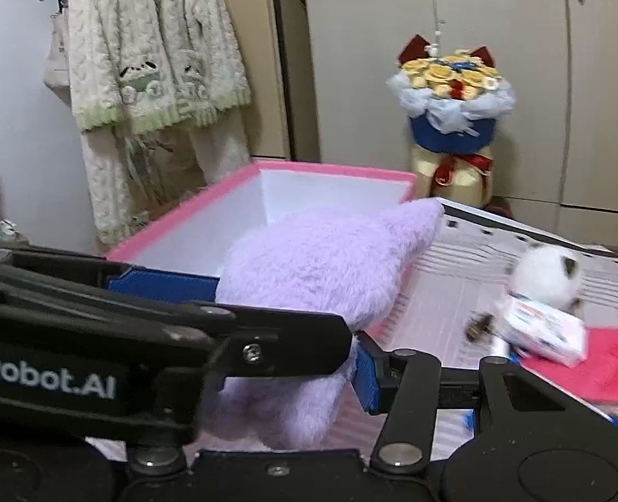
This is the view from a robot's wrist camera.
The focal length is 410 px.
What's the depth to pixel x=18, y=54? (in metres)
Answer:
Close to 1.121 metres.
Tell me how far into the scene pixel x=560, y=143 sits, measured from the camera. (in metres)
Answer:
Close to 0.916 metres.
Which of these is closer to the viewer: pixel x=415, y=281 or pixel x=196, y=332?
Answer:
Pixel x=196, y=332 is in front.
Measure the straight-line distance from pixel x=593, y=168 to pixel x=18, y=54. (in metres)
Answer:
Roughly 1.918 metres in a straight line.
